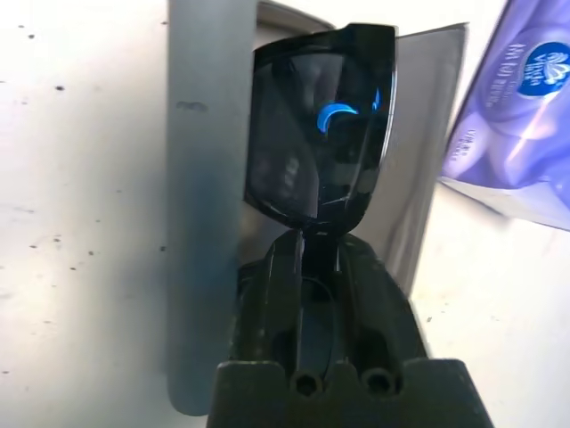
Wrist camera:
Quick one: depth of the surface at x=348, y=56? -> 4.0 in
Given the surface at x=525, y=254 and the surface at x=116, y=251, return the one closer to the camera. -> the surface at x=116, y=251
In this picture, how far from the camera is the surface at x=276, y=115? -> 4.3 in
